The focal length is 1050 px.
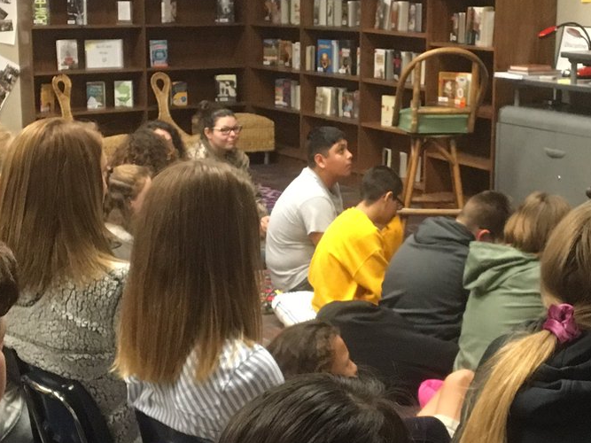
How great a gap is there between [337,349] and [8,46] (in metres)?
6.67

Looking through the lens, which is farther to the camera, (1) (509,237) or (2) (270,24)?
(2) (270,24)

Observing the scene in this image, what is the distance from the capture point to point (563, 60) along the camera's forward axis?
240 inches

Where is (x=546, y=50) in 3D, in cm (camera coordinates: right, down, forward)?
(150, -102, 621)

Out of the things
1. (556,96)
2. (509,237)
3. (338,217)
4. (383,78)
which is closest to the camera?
(509,237)

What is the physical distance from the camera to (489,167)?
6.33 m

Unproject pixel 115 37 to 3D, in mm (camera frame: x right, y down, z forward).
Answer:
(-1444, -1477, 8446)

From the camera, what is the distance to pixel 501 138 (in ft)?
19.4

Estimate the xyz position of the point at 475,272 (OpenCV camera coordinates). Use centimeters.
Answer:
(50, 14, 292)

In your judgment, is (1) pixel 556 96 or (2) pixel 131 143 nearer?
(2) pixel 131 143

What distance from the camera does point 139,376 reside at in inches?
73.6

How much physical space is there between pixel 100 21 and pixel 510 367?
23.8ft

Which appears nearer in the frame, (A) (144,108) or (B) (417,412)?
(B) (417,412)

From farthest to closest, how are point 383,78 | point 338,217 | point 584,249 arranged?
1. point 383,78
2. point 338,217
3. point 584,249

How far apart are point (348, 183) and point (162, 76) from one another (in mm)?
1849

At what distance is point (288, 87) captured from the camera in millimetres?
8603

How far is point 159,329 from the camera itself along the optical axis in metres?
1.84

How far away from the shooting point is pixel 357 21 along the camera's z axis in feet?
25.1

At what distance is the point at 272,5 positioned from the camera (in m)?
8.65

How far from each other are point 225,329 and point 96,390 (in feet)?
1.43

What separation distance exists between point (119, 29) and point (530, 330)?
7126 mm

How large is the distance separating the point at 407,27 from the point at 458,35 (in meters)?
0.58

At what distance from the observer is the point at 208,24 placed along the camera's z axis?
339 inches
